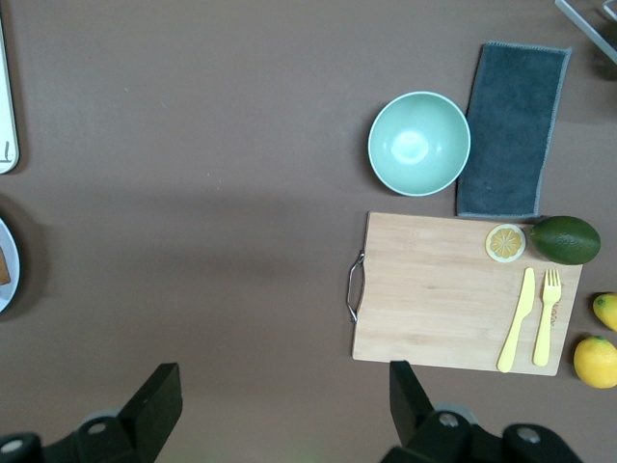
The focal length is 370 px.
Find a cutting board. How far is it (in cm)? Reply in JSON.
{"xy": [438, 303], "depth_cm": 57.2}
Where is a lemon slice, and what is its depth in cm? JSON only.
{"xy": [504, 245], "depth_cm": 55.1}
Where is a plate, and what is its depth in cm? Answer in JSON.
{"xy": [7, 243], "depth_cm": 53.6}
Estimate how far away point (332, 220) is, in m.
0.560
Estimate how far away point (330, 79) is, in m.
0.521
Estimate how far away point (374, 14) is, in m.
0.504
